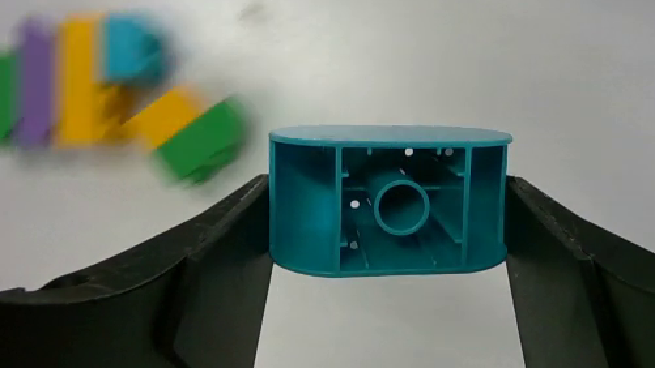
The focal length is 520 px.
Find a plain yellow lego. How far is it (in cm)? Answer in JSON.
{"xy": [175, 110], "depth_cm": 25.2}
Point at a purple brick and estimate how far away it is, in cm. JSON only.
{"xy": [35, 123], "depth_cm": 24.5}
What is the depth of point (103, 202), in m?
0.272
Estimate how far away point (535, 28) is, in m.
0.302
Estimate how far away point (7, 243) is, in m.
0.266
